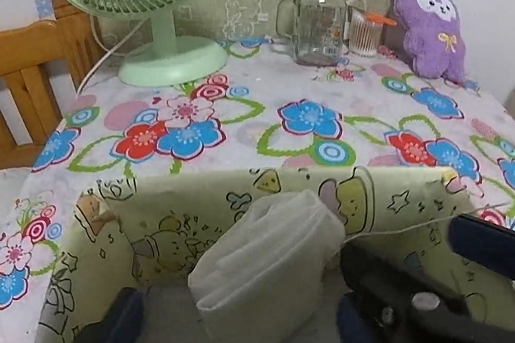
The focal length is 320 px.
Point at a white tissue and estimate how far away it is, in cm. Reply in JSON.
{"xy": [256, 285], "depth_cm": 11.6}
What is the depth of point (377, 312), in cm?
7.7
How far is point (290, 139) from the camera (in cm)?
32.7
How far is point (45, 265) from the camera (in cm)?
22.9
